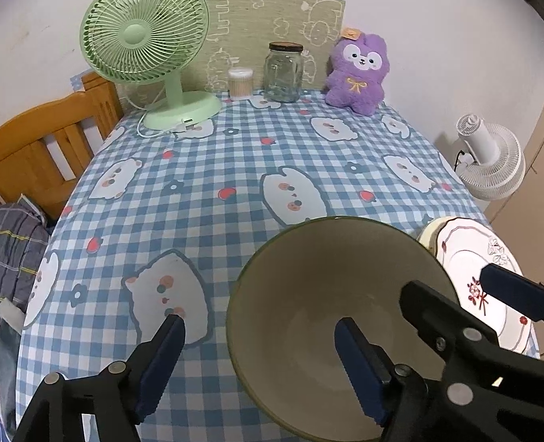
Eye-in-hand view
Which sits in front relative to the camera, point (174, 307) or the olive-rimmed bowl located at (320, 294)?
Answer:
Should be the olive-rimmed bowl located at (320, 294).
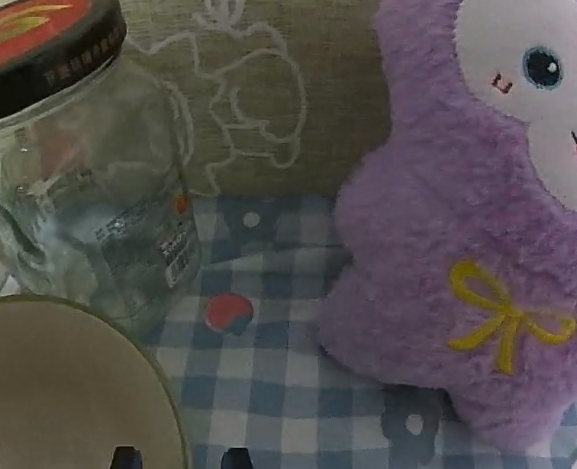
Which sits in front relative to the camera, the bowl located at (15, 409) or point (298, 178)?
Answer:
Should be the bowl located at (15, 409).
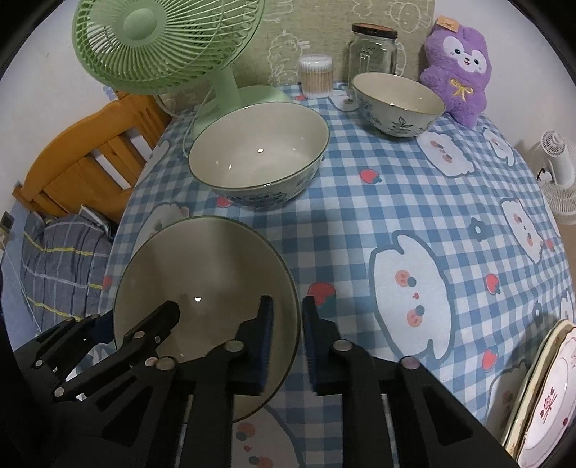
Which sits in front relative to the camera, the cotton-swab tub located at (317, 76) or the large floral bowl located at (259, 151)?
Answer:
Should be the large floral bowl.
